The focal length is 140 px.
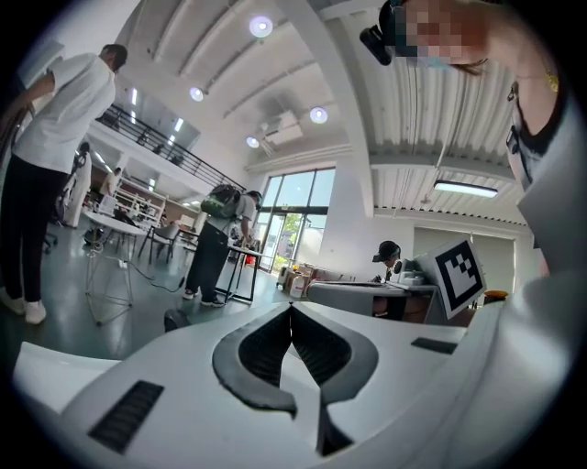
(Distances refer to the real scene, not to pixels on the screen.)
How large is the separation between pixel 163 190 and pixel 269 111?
5940mm

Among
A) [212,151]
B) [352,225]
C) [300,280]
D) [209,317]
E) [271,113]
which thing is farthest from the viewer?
[212,151]

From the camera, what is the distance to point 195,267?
4.524 feet

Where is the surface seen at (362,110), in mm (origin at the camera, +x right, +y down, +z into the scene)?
(850, -1455, 1231)

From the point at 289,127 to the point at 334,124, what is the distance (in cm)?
157.6

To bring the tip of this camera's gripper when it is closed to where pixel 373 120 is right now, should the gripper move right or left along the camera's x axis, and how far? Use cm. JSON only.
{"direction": "right", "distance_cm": 102.0}

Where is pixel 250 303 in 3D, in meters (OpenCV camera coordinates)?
(-0.607, 1.079, 1.913)

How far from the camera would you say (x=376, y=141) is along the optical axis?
62.74 inches

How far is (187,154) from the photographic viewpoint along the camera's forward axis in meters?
4.47

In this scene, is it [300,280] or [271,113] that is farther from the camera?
[271,113]

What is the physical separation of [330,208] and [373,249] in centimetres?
179.0

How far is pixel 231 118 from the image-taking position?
16.072ft

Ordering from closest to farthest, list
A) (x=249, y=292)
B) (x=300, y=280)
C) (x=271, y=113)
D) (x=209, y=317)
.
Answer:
(x=209, y=317), (x=249, y=292), (x=300, y=280), (x=271, y=113)

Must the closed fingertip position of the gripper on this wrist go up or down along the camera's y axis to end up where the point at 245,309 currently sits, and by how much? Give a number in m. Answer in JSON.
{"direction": "down", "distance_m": 0.979}

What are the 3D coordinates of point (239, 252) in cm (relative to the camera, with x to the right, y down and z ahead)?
(-68.1, 27.0, 177.1)

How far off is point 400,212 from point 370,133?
2517mm

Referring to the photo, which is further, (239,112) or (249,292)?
(239,112)

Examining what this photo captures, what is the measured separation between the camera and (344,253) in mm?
3643

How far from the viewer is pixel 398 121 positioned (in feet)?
3.83

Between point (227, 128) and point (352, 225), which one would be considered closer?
point (352, 225)

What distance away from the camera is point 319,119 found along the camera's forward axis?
3.56 meters

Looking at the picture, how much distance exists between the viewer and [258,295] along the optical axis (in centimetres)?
240.4

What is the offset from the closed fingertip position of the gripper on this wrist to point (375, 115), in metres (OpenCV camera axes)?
(1.013, -1.468, 1.127)

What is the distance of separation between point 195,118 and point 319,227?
22.366 ft

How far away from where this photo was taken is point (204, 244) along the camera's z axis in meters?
1.41

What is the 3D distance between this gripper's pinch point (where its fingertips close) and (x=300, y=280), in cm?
321.2

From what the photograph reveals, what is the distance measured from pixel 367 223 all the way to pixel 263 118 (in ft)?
18.55
